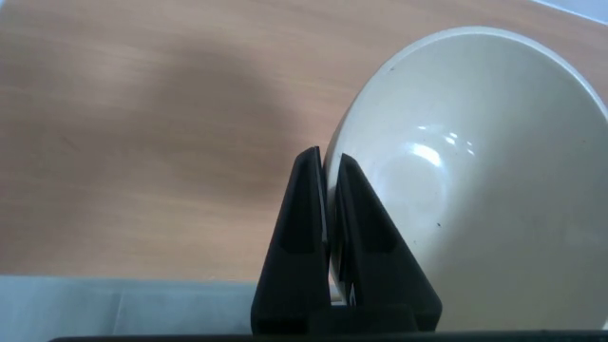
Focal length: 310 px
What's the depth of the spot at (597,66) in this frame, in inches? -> That's 26.2 inches.
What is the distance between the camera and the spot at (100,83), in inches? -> Depth: 10.0 inches.
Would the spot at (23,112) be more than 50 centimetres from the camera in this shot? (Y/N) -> N
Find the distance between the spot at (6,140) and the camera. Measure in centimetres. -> Roughly 21.1 centimetres from the viewpoint.
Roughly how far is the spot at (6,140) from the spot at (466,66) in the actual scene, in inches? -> About 11.4 inches.
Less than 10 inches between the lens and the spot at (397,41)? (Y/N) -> N
